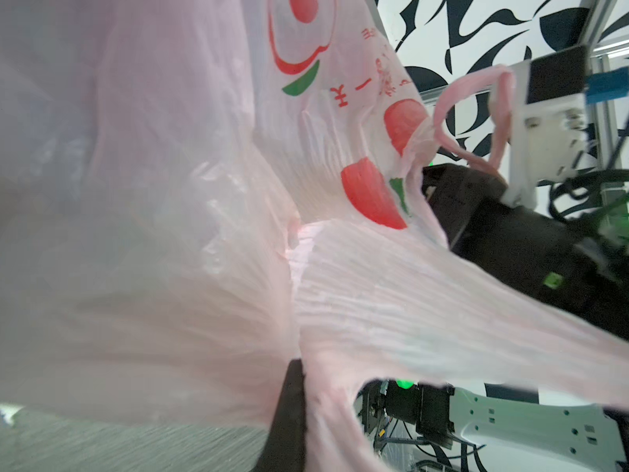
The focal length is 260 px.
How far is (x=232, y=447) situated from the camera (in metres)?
0.216

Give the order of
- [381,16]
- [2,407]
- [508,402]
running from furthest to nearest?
[381,16] → [508,402] → [2,407]

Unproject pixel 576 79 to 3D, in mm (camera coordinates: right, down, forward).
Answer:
(137, -78, 144)

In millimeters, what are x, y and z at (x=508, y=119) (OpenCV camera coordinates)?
(117, -67, 165)

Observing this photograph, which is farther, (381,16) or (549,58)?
(381,16)

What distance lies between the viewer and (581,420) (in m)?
0.317

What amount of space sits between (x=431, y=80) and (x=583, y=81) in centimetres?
85.6

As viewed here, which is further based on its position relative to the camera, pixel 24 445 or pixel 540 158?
pixel 540 158

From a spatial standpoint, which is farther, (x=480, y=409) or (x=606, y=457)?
(x=480, y=409)

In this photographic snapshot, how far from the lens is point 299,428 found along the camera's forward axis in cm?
6.6

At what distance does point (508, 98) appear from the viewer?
0.530ft

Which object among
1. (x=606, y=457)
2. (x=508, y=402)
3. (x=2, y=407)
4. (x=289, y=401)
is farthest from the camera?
(x=508, y=402)

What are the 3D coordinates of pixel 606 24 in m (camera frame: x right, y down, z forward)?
(0.691, -0.471, 0.647)

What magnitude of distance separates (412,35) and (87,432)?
2.987 feet

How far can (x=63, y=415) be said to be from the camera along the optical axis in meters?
0.121

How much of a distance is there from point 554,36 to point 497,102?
84.6cm

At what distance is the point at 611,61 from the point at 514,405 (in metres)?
0.890

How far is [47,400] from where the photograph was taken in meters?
0.118

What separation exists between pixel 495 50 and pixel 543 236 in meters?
0.877

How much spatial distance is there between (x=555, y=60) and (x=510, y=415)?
0.408 meters

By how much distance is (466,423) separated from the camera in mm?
414

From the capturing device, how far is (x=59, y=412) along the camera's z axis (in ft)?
0.396

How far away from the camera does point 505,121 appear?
16.6 centimetres
